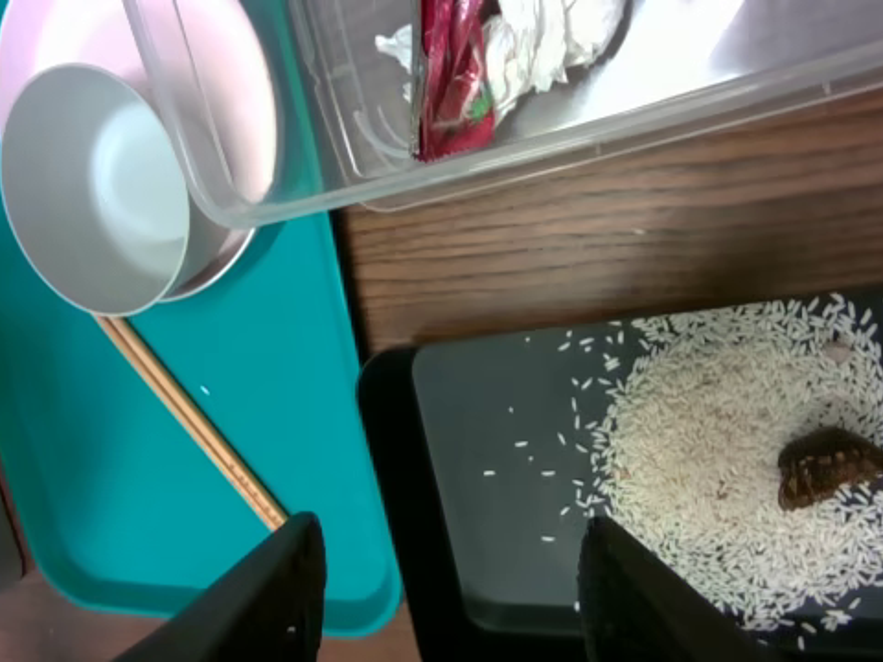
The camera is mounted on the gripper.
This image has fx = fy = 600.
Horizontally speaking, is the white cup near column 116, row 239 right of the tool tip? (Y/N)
N.
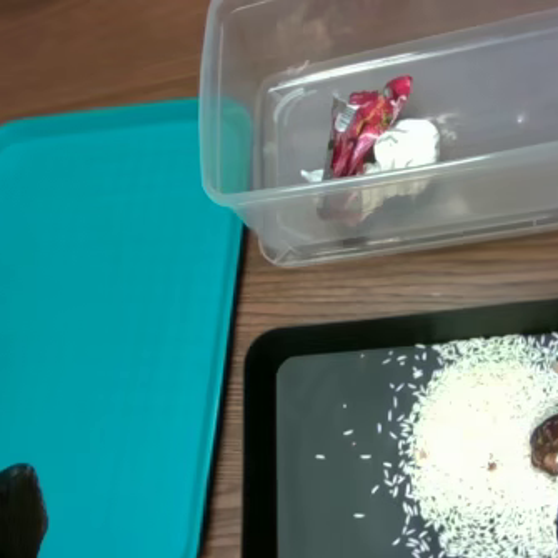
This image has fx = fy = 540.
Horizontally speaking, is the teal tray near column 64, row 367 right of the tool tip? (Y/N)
N.
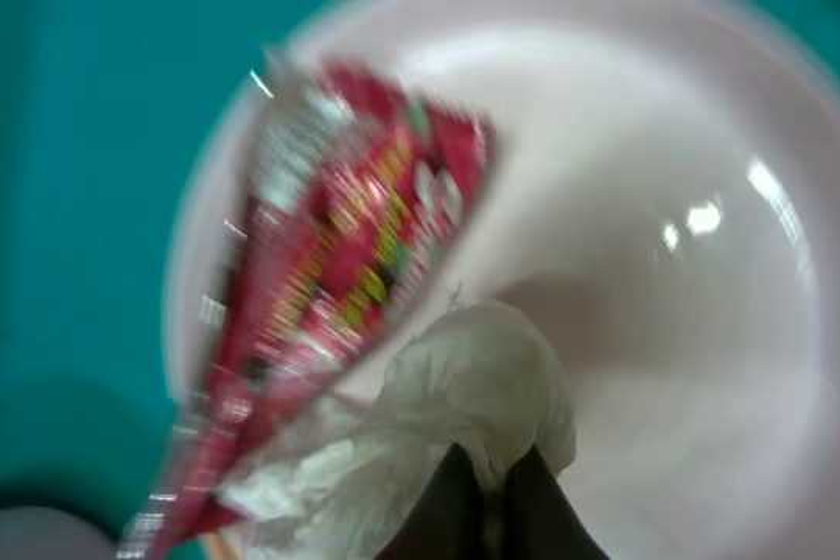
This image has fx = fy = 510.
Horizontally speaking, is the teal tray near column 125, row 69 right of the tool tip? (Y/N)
N.
